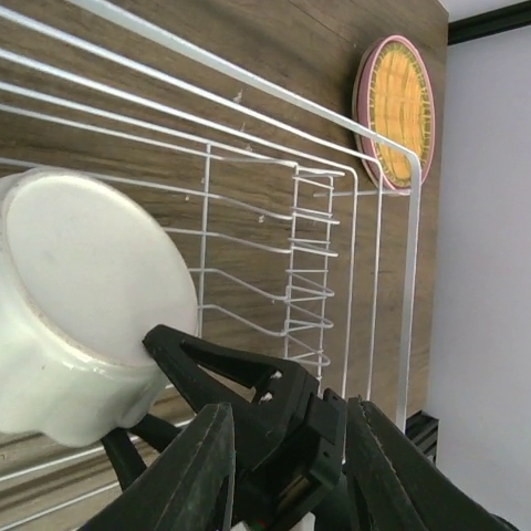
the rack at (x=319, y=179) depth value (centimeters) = 49.6
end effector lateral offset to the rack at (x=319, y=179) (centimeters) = 3.5 right
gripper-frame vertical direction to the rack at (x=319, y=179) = down
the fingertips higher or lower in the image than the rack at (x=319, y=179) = lower
